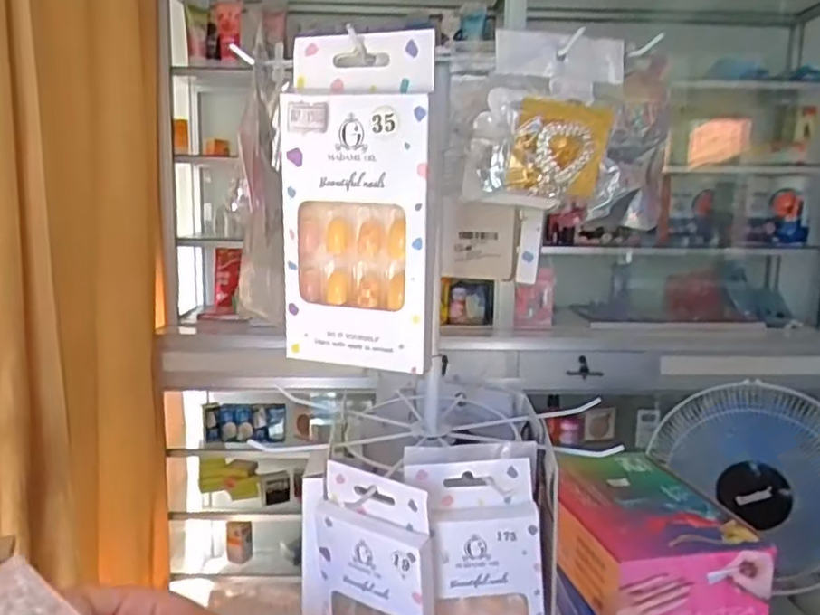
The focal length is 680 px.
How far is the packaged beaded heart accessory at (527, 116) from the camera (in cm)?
31.0
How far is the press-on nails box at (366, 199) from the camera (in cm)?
30.1
